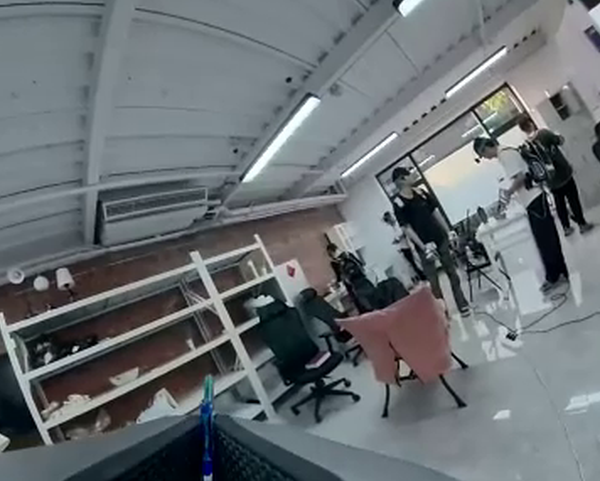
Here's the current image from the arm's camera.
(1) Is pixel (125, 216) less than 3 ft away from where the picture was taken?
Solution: nope
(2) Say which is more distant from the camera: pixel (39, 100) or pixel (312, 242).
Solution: pixel (312, 242)
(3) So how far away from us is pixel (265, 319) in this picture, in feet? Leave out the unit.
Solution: 8.6
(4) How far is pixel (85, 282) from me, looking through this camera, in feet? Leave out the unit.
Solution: 7.1
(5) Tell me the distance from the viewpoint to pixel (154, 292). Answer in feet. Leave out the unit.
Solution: 8.5
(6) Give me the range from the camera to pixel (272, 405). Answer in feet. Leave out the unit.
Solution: 8.3
